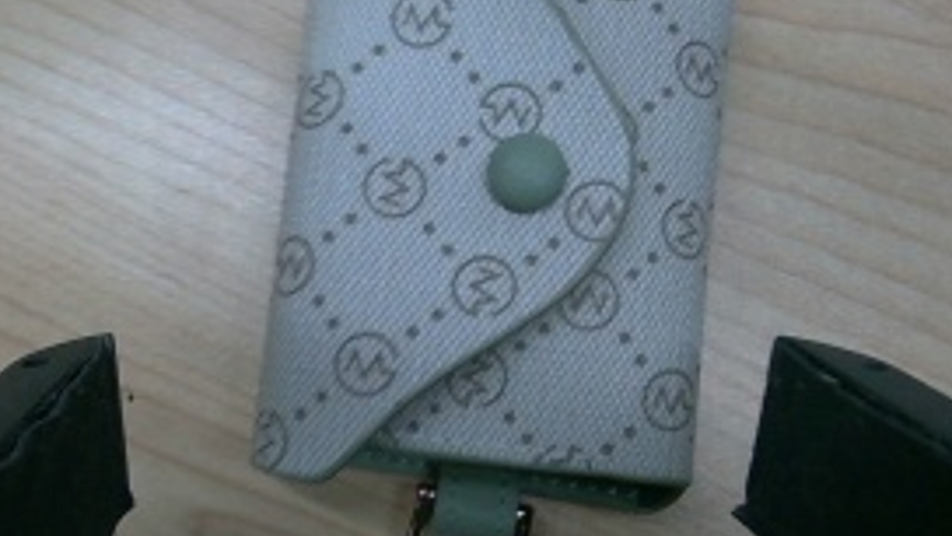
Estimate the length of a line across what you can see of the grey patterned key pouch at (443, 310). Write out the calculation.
Real size ≈ 5.9 cm
Edges: (275, 295), (697, 333)
Size in pixels = sqrt((697 - 275)^2 + (333 - 295)^2) = 424 px
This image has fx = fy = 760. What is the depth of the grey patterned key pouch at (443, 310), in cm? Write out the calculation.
Depth = focal length * real size / size in pixels = 760 * 5.9 / 424 = 10.6 cm
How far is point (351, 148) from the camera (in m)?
0.103
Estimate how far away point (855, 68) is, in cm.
12.7
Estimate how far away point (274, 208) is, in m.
0.128
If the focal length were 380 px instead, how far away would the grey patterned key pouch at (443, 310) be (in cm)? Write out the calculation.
Depth = focal length * real size / size in pixels = 380 * 5.9 / 424 = 5.3 cm
